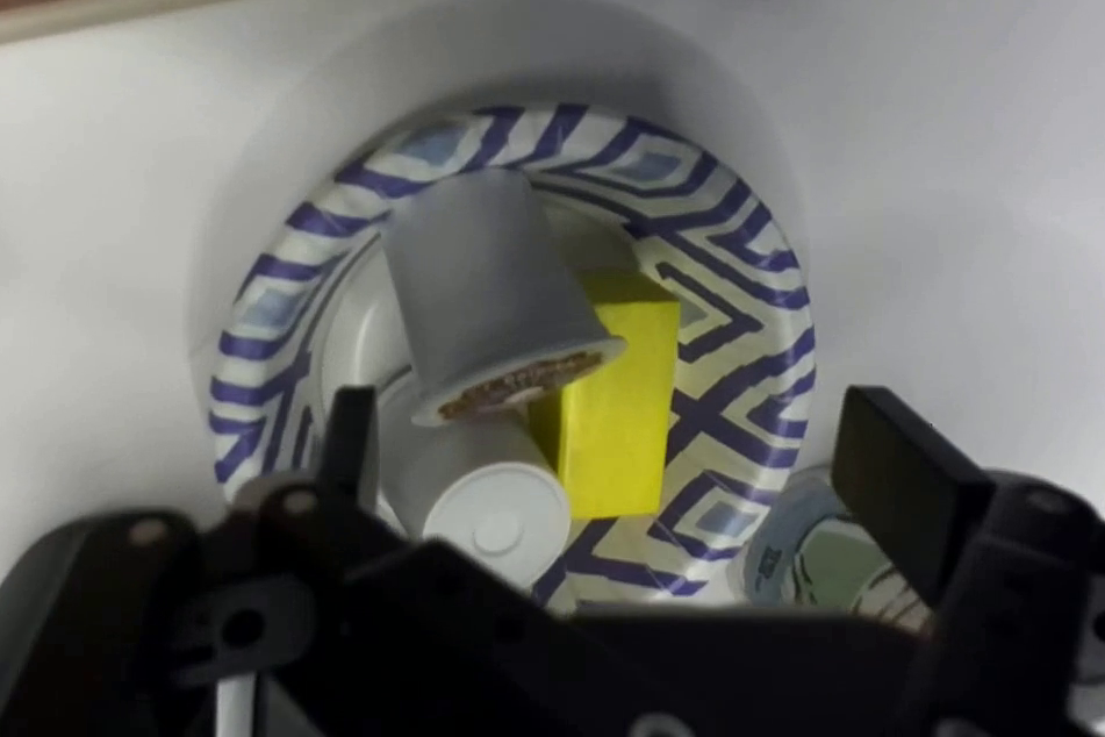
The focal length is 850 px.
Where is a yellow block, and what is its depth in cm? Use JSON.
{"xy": [600, 424], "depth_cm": 21.3}
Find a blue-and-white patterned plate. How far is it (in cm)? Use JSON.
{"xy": [609, 165], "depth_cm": 18.9}
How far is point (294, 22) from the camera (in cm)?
19.8
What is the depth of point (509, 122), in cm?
17.8
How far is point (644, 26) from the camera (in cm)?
21.2
